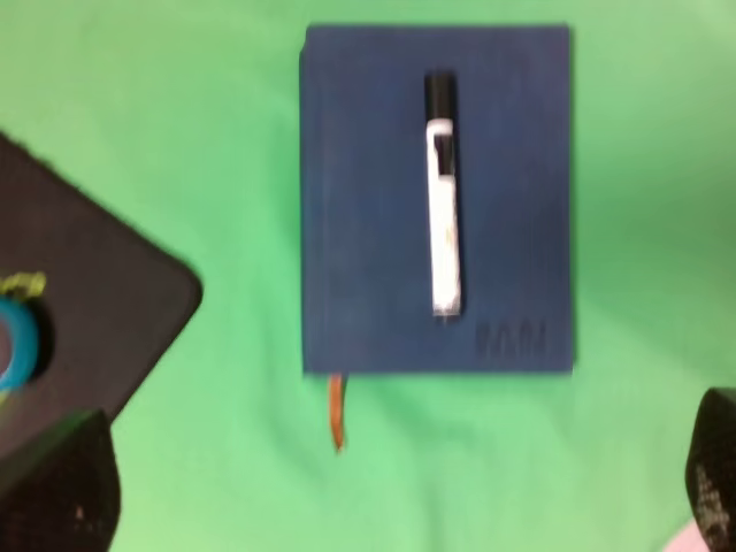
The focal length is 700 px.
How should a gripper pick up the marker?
Grip across the middle of its barrel, gently
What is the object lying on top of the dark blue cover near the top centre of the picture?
It is a white marker pen with a black cap.
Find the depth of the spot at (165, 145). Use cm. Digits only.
42.2
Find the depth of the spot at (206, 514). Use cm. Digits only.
41.5
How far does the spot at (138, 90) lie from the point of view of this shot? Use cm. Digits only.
42.3
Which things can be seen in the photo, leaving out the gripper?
Notebook, marker, black flat object, blue ring, green cloth
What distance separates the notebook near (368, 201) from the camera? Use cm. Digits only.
40.8
